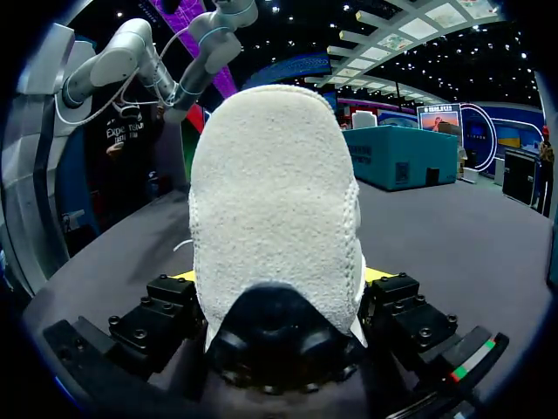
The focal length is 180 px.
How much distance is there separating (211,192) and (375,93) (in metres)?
8.792

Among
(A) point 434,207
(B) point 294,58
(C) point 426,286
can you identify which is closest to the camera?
(C) point 426,286

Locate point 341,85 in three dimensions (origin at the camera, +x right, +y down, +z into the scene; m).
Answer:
(2.483, -4.885, 6.445)

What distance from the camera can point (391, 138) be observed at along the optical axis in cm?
31.8

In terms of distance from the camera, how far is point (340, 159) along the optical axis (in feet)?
0.204

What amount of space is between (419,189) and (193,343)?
0.470 metres

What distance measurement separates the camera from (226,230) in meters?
0.058

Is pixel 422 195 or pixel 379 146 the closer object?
pixel 422 195

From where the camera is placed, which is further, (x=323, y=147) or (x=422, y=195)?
(x=422, y=195)

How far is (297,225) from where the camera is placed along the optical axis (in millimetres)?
57

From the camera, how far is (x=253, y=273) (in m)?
0.055

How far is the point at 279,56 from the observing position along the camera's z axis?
5413 mm

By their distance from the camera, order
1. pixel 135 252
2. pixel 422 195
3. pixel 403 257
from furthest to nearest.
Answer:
pixel 422 195 → pixel 135 252 → pixel 403 257

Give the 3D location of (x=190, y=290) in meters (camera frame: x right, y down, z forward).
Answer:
(-0.043, 0.041, 0.071)

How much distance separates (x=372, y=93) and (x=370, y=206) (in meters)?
8.479

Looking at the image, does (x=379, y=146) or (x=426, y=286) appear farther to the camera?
(x=379, y=146)

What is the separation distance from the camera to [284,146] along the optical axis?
0.194ft

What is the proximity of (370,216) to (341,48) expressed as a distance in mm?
7356

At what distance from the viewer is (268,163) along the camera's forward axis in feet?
0.192

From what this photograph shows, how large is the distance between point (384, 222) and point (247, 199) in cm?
23.0

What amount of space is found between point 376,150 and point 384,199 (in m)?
0.135

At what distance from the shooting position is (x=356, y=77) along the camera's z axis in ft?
20.239

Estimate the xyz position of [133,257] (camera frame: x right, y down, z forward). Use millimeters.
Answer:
(-192, 74, 173)
